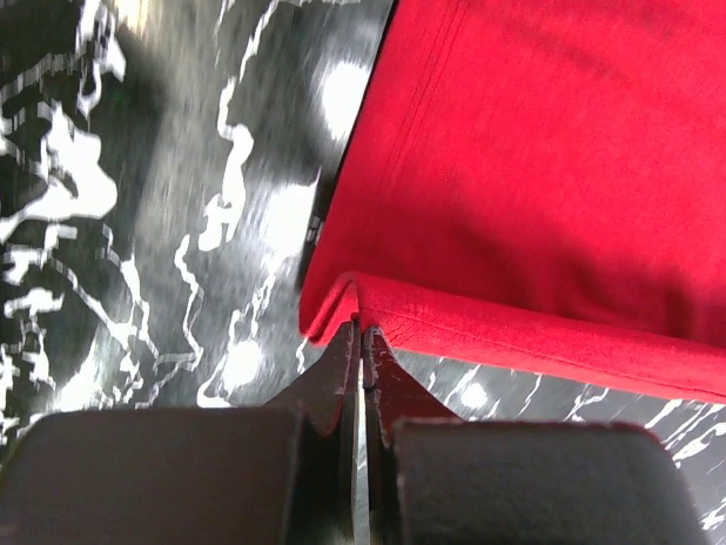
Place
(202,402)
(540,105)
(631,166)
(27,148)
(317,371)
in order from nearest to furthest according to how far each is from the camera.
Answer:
(317,371), (27,148), (540,105), (631,166), (202,402)

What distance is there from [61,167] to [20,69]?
0.033m

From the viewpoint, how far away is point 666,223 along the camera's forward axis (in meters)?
0.223

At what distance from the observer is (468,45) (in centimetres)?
16.6

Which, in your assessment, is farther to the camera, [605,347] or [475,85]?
[605,347]

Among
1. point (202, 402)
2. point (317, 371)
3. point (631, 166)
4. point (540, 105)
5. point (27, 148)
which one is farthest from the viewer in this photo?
point (202, 402)

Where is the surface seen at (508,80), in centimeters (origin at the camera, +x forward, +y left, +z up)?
(17.5, -5.6, 7.4)

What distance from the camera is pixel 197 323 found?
215 mm

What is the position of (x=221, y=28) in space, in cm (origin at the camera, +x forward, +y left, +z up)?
(15.0, 4.6, 8.0)

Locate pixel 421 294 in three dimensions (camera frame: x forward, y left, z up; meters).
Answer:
(0.191, -0.024, -0.009)

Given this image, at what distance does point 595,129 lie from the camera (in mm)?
192

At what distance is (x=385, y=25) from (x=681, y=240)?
0.184 metres

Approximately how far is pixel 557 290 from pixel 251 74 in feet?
0.563

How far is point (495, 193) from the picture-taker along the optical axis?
0.199 meters

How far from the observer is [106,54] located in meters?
0.149

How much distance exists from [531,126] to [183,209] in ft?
0.475

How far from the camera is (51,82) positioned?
0.150m

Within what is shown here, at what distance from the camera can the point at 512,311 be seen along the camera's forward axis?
0.679 feet

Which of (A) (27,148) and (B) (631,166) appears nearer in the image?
(A) (27,148)

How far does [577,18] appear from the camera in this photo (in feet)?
0.543

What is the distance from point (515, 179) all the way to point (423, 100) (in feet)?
0.180

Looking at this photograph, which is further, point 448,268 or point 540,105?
point 448,268
